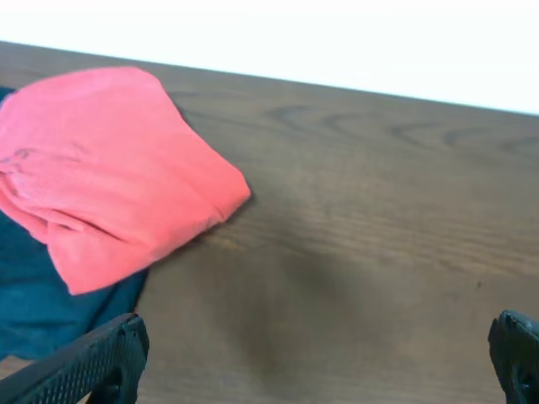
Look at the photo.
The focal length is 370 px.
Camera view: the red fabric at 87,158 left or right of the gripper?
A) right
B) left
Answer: B
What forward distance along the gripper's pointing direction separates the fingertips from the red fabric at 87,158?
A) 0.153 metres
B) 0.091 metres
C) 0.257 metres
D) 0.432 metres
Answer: C
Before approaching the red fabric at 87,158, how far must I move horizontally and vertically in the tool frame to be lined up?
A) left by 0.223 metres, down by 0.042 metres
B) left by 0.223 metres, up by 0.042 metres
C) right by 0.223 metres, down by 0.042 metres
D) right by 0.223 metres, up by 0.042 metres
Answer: A
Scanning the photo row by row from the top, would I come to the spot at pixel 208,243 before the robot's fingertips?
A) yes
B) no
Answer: A
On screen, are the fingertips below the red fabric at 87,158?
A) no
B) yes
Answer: B
